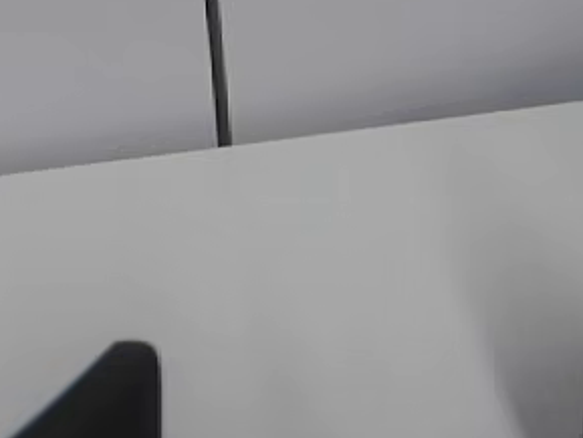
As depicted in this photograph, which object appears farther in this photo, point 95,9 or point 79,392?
point 95,9

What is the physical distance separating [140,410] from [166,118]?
43.1cm

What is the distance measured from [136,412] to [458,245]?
0.355m

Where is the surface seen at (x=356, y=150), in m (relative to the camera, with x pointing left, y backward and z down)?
(-0.033, -0.510, -0.035)

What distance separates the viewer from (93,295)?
43.3cm

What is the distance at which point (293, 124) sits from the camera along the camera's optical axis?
1.800ft

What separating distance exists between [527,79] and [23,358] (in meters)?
0.321

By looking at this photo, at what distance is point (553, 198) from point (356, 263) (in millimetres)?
110

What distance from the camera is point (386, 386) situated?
39.1 cm

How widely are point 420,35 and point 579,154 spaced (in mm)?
107

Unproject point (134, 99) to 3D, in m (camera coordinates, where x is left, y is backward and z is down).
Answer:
(0.082, -0.520, -0.062)

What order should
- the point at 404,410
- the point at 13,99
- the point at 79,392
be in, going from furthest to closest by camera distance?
the point at 13,99
the point at 404,410
the point at 79,392

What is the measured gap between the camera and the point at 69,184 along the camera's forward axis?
49.0 centimetres

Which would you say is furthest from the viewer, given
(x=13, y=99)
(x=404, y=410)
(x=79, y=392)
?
(x=13, y=99)

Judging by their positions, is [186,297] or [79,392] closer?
[79,392]

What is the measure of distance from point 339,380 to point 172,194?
5.45 inches

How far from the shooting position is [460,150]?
0.509 metres

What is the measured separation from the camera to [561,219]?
1.532 feet

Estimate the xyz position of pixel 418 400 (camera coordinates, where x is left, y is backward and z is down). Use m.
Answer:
(-0.049, -0.386, 0.070)

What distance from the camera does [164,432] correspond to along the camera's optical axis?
1.238 ft

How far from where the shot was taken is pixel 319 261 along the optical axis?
1.460ft

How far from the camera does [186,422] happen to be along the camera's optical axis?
381 millimetres

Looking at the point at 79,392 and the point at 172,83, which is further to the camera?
the point at 172,83
